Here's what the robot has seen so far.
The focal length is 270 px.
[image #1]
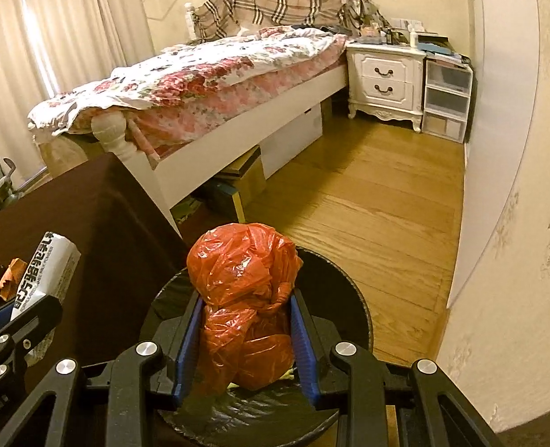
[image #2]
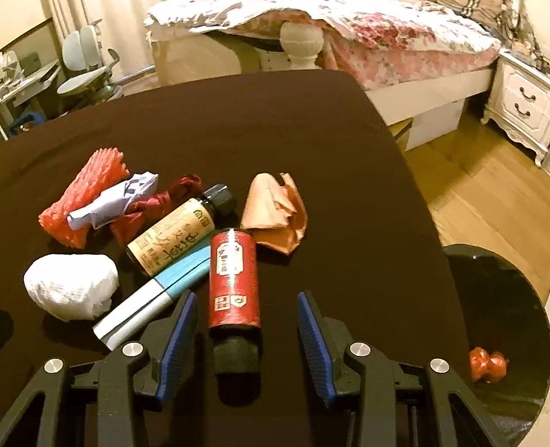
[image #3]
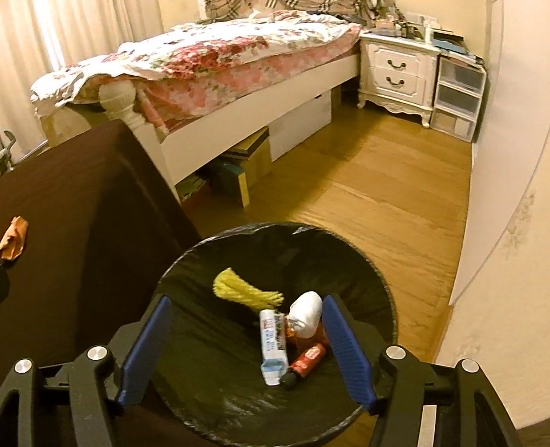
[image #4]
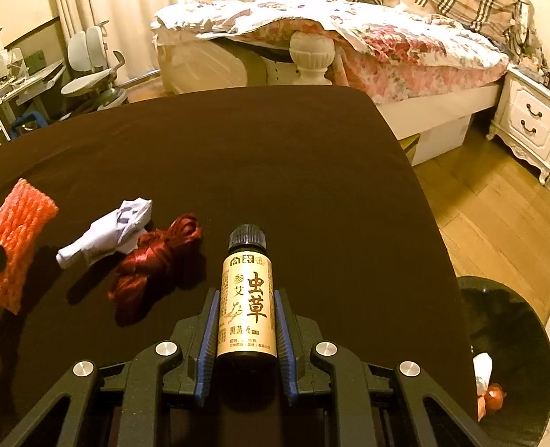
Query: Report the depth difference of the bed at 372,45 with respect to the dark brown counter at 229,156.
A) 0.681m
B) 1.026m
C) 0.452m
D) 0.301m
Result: D
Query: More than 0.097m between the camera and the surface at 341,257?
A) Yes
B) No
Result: A
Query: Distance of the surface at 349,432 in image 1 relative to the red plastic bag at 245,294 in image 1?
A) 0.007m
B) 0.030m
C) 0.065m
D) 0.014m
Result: C
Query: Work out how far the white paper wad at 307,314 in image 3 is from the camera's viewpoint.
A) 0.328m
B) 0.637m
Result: A
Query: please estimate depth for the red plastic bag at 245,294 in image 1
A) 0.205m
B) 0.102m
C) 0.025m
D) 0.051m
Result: B
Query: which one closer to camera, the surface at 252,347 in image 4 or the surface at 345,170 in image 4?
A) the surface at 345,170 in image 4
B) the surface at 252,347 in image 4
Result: B
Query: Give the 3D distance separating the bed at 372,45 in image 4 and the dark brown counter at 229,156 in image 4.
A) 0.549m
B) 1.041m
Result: A
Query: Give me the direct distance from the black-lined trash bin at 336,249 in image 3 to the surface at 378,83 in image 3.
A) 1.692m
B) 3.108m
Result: A
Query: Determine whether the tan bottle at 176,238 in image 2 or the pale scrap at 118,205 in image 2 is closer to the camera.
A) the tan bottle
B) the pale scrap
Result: A
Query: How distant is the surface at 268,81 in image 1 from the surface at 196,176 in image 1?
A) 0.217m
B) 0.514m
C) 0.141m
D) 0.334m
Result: B
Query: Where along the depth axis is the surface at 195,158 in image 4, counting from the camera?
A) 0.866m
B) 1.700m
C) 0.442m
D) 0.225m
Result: D
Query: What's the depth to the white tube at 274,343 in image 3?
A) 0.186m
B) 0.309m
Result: B
